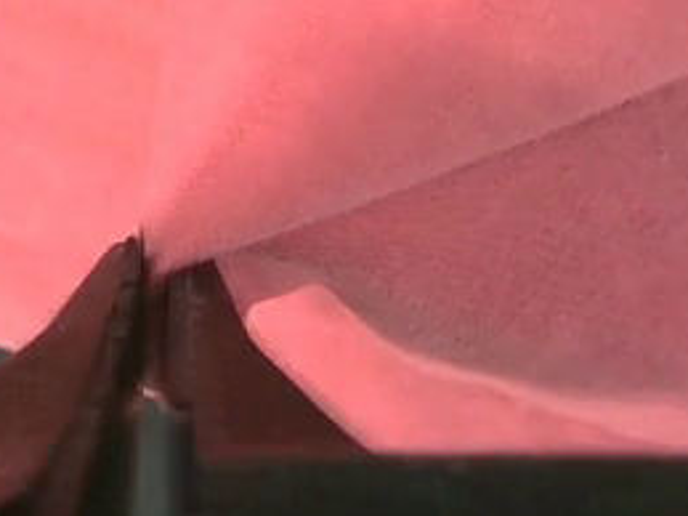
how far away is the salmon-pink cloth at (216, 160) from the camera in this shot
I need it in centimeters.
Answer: I'd estimate 13.6cm.
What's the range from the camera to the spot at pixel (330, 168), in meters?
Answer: 0.141m.
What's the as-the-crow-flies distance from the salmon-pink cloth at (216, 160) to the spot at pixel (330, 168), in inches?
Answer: It comes to 0.6in.
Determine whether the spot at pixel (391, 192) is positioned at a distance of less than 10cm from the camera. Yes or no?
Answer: no
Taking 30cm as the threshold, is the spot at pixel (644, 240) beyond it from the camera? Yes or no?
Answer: no
